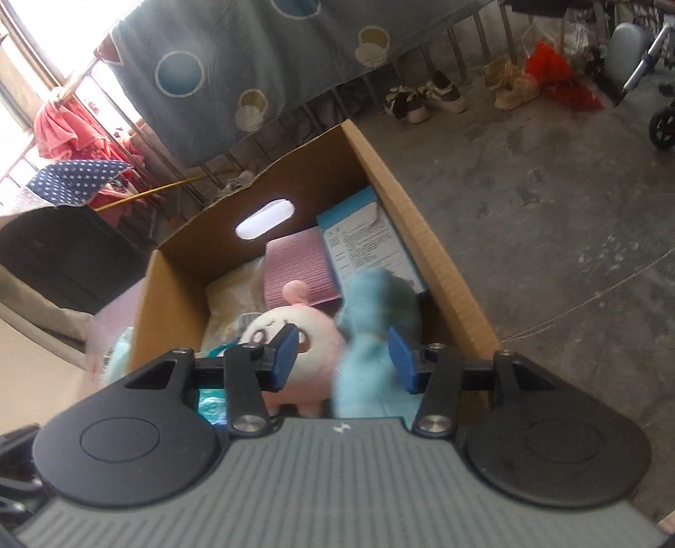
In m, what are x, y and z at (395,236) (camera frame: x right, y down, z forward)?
(0.045, -0.019, 0.272)

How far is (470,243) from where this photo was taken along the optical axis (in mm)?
781

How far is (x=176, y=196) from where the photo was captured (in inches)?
57.17

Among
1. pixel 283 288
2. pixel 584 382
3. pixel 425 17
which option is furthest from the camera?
pixel 425 17

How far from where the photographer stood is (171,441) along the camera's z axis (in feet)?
0.15

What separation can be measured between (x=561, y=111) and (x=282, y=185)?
1.11m

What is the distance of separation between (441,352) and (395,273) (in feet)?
0.55

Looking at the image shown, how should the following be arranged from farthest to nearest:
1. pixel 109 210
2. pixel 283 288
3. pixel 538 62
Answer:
pixel 109 210 > pixel 538 62 > pixel 283 288

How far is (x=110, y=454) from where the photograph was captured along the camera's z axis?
0.04 meters

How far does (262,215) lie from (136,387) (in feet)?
0.98

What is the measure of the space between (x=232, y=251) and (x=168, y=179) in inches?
54.32

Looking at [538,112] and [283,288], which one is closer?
[283,288]

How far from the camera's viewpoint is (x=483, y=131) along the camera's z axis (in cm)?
96.8

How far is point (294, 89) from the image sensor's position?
44.82 inches

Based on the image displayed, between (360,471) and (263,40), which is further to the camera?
(263,40)

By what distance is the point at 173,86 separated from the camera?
1.01 meters

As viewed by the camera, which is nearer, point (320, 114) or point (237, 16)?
point (237, 16)

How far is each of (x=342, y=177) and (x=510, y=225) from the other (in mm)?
610

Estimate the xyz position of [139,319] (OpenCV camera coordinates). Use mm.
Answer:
(-212, 63, 272)

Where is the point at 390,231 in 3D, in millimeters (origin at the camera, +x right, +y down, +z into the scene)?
(40, -24, 276)

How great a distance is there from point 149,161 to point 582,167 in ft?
6.20

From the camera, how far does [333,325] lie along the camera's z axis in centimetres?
24.2

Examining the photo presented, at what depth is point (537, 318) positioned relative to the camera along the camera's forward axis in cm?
59.8
